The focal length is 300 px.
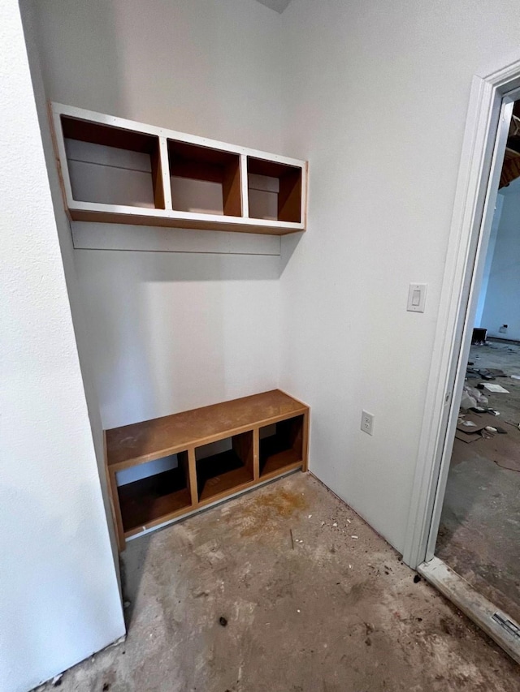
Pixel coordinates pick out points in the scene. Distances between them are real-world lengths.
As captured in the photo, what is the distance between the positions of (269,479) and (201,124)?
220 centimetres

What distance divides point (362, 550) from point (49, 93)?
2607 millimetres

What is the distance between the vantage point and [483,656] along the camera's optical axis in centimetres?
109

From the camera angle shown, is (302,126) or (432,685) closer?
(432,685)

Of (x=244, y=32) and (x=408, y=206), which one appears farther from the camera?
(x=244, y=32)

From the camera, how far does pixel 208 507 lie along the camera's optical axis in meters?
1.80

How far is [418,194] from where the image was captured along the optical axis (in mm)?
1211

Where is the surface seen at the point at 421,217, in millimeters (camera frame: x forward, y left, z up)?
(1214, -653, 520)

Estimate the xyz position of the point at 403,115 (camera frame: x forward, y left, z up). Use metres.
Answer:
(1.22, -0.58, 0.94)

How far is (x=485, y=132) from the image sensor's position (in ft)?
3.26

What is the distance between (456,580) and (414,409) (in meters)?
0.80

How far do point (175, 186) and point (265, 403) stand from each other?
144cm

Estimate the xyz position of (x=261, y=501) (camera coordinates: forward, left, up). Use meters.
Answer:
(1.85, -0.01, -0.96)

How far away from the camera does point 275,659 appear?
3.57 feet

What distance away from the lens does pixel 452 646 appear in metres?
1.12

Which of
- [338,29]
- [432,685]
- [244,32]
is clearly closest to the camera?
[432,685]

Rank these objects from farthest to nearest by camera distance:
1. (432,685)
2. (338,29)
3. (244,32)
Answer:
(244,32)
(338,29)
(432,685)

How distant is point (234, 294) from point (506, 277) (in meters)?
6.83

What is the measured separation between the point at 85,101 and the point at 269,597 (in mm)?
2403

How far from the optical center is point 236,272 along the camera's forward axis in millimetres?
1964

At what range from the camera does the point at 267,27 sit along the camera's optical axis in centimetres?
176

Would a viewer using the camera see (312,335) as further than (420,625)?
Yes

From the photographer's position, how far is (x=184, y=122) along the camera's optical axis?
1.64 meters
